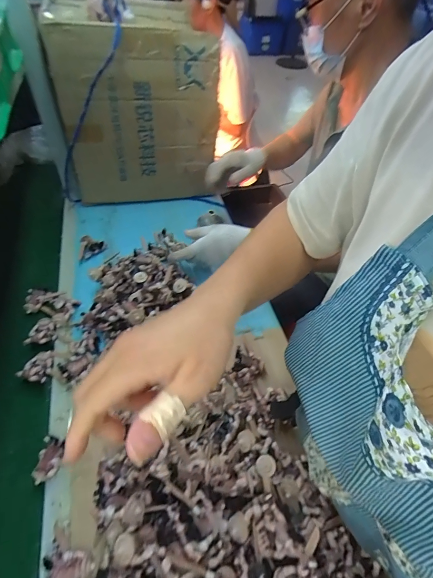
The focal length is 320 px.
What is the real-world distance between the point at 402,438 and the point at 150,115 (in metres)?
0.82

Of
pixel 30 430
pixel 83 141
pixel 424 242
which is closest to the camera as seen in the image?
pixel 424 242

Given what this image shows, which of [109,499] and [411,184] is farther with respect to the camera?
[109,499]

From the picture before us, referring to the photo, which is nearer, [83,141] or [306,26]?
[306,26]

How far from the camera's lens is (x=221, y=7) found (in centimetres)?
125.0

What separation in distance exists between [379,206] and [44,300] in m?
0.65

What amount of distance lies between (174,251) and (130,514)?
47.3cm

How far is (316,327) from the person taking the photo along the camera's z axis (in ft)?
0.99

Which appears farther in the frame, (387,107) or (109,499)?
(109,499)

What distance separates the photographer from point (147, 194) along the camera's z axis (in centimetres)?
91.7

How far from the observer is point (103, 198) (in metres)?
0.89

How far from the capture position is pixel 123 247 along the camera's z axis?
91.6 centimetres

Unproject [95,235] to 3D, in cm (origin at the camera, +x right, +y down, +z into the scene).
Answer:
(-32.8, -14.4, 86.6)

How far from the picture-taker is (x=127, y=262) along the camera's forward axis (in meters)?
0.73

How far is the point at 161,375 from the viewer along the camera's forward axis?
21.0cm

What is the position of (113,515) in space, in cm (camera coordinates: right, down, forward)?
(-12.5, 27.3, 39.6)

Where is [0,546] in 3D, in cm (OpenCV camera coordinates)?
(-28.9, 34.4, 43.9)

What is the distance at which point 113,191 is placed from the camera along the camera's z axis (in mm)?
873

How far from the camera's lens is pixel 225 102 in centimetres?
126.9

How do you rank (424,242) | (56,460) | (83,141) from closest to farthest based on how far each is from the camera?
(424,242)
(56,460)
(83,141)

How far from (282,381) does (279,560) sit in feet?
0.88

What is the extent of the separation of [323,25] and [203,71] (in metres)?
0.28

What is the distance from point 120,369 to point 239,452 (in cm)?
35.7
